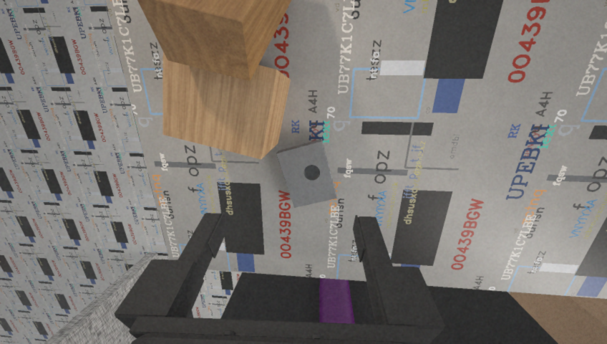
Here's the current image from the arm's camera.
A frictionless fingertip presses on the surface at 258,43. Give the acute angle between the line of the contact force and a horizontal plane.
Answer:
~0°
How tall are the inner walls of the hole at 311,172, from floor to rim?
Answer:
~1.3 cm
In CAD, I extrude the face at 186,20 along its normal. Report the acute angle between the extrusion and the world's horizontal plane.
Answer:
~47°
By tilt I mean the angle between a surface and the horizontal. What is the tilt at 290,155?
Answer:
~0°
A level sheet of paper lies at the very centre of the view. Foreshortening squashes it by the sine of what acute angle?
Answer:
~71°
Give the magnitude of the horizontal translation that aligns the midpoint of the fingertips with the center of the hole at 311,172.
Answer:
~1.6 cm
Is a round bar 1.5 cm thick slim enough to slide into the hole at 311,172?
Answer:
Yep
